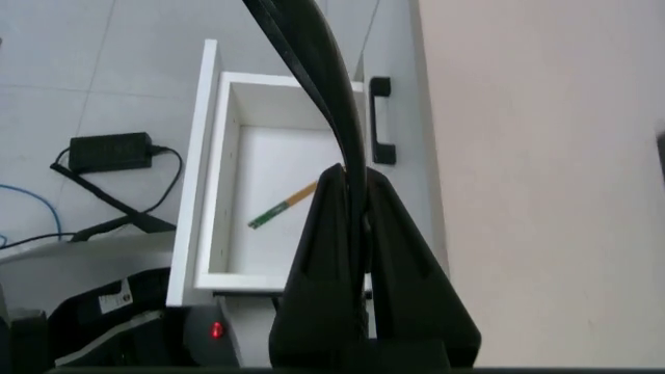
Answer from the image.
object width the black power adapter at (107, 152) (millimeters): 102
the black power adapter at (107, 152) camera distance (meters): 0.95
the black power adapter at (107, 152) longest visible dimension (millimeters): 225
